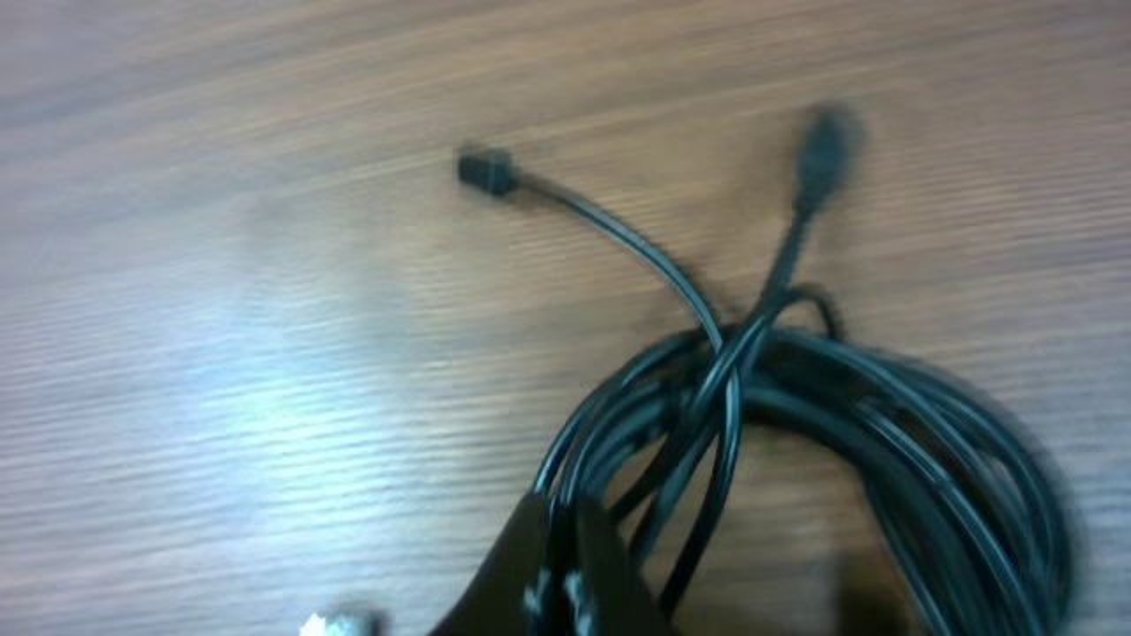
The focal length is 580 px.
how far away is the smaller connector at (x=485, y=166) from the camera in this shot 149 mm
